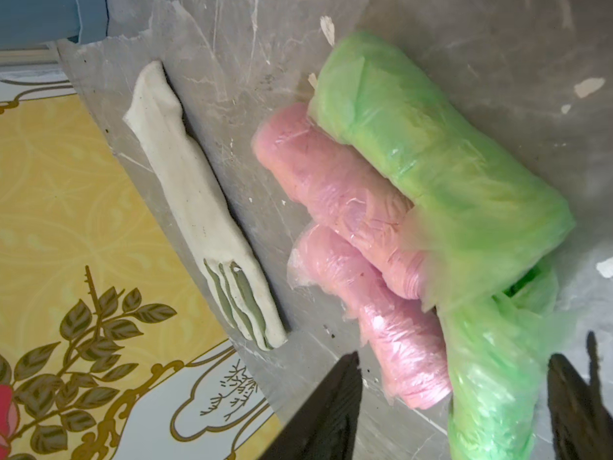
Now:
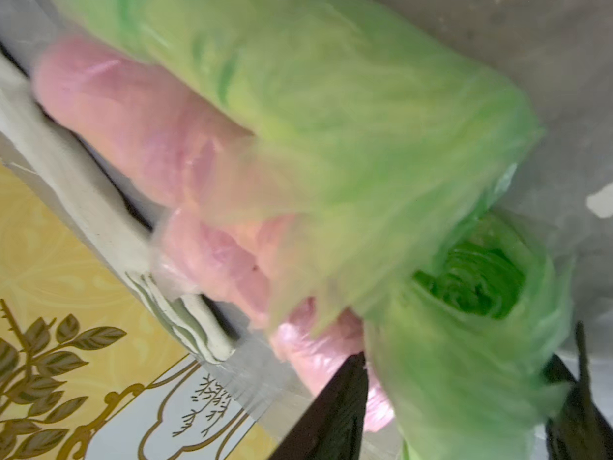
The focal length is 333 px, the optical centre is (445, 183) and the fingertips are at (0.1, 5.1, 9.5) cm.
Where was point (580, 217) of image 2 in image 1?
[591, 275]
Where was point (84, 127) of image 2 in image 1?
[279, 167]
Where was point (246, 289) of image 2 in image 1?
[355, 288]
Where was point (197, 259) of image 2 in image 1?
[322, 261]
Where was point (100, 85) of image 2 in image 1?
[297, 145]
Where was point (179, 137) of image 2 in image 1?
[344, 186]
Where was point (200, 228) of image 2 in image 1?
[330, 240]
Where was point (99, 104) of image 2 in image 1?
[294, 155]
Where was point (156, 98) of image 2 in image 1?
[332, 159]
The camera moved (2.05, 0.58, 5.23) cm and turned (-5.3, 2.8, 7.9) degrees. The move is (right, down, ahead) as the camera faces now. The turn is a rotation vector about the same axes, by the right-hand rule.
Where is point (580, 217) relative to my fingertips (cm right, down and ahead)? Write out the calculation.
Match in image 1: (591, 275)
Lens distortion: small
With the camera's turn undone = (591, 275) rotated by (5.3, -2.8, -7.9) degrees = (578, 222)
Disparity in y = 222 − 217 = 5 px, too small to triangulate
Depth ≈ 8.0 cm
Right of the camera = (x − centre x) × depth ÷ focal length = (580 − 445) × 8.0 ÷ 333 = 3.2 cm
Down from the camera = (y − centre y) × depth ÷ focal length = (217 − 183) × 8.0 ÷ 333 = 0.8 cm
Offset = (right, down, depth) − fingertips = (3.2, 0.8, 8.0) − (0.1, 5.1, 9.5) = (3.1, -4.3, -1.5) cm
Would the fingertips close on that exact spot? no
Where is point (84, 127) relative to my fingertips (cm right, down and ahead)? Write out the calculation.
Match in image 1: (279, 167)
Lens distortion: small
With the camera's turn undone = (279, 167) rotated by (5.3, -2.8, -7.9) degrees = (254, 160)
Disparity in x = 254 − 84 = 170 px
Pixels from centre = 254 − 445 = -191 px
Depth = (focal length × move right − pixels from centre × move ahead) ÷ disparity = (333 × 2.05 − (-191) × 5.23) ÷ 170 = (682.65 − (-998.93)) ÷ 170 = 1681.58 ÷ 170 = 9.9 cm
Right of the camera ≈ -10.8 cm
Down from the camera ≈ -1.5 cm
Offset = (right, down, depth) − fingertips = (-10.8, -1.5, 9.9) − (0.1, 5.1, 9.5) = (-10.9, -6.6, 0.4) cm
Would the fingertips close on that exact spot? no
